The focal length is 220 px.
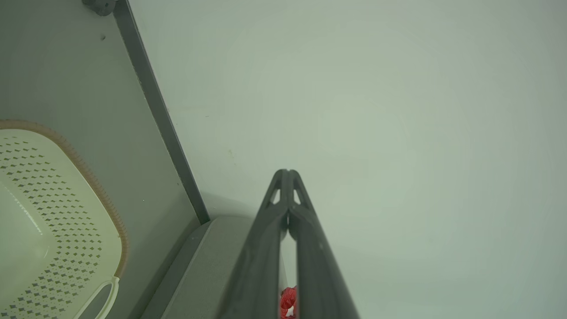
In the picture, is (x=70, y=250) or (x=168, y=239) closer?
(x=70, y=250)

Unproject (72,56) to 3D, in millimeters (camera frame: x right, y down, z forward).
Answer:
(-443, -234, 414)

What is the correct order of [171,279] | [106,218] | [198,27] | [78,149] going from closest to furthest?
[106,218]
[78,149]
[198,27]
[171,279]

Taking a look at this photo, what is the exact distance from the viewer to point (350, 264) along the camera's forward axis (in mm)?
931

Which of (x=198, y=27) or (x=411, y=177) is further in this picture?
(x=411, y=177)

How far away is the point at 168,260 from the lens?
2.306 ft

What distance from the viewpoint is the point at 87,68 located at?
17.61 inches

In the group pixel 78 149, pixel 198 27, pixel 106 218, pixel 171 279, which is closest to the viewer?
pixel 106 218

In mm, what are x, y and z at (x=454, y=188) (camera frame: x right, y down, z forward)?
(538, 63, 670)

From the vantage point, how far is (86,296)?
1.074 ft

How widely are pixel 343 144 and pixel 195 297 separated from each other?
0.590 m

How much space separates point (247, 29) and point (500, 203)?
0.925m

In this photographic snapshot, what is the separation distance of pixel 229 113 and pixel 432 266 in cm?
99.6

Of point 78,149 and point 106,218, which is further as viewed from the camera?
point 78,149

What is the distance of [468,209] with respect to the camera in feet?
2.306

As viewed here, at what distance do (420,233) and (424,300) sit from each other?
49.3 centimetres

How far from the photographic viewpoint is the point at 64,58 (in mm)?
399

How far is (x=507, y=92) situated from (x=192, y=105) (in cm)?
83.2

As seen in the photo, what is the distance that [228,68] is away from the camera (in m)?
0.558

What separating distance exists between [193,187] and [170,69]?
15.72 inches

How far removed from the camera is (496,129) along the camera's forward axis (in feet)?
1.836

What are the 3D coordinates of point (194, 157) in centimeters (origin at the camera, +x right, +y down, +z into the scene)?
(-30.4, -3.6, 71.4)

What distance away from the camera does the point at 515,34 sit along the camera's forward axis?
0.444m
